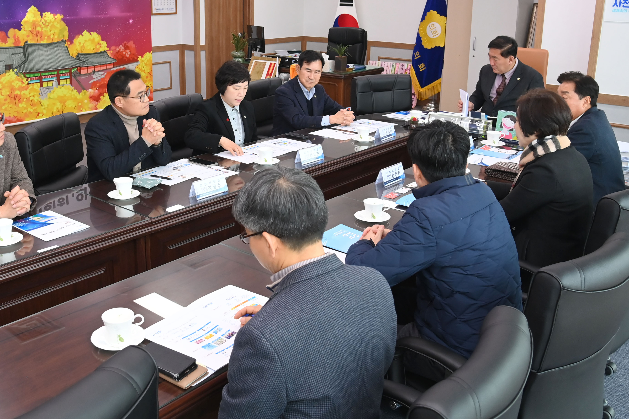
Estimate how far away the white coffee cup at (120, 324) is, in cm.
183.2
